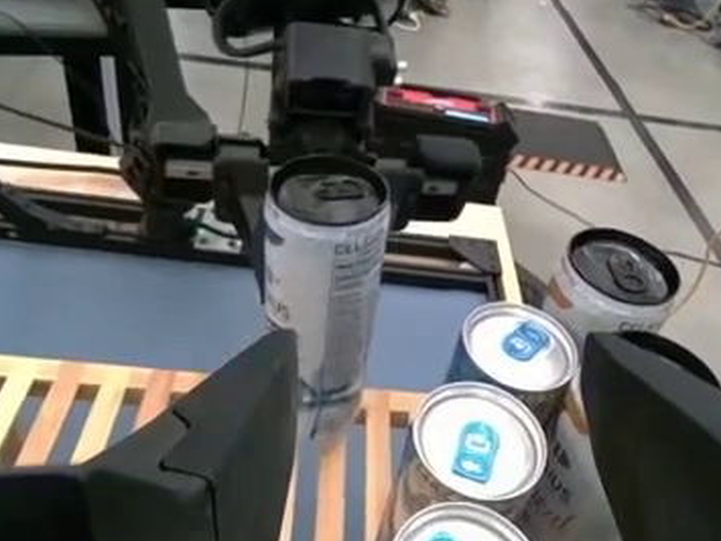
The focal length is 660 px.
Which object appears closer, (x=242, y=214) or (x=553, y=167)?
(x=242, y=214)

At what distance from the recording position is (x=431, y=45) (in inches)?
132.21

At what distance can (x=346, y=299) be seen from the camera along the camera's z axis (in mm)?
316

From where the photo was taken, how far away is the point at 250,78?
2741mm

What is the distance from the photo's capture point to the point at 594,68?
3420mm

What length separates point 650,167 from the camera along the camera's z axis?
8.939 ft

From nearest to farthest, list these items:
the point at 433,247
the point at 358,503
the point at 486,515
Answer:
the point at 486,515 → the point at 358,503 → the point at 433,247

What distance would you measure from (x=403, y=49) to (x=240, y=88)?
1007 millimetres

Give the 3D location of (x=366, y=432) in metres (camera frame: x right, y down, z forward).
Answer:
(0.004, 0.099, 0.405)

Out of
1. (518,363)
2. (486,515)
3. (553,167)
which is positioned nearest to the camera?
(486,515)

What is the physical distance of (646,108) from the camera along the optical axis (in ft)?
10.341

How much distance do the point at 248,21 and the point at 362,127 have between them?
0.101 metres

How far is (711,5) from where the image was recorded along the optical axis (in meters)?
4.192

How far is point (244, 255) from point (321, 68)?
398 millimetres

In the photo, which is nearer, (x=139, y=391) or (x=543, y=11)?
(x=139, y=391)

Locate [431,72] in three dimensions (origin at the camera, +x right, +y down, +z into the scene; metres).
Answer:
(0.346, -0.957, 3.116)

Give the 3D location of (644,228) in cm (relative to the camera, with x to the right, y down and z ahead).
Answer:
(106.7, -15.6, 239.1)

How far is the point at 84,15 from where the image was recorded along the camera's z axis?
100.9 centimetres

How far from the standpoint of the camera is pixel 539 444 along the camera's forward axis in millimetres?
247

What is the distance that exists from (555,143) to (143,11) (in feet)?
8.075

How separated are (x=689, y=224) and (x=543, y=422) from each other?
2.497 metres

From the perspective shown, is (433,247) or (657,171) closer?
(433,247)

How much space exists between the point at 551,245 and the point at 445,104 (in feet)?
2.009
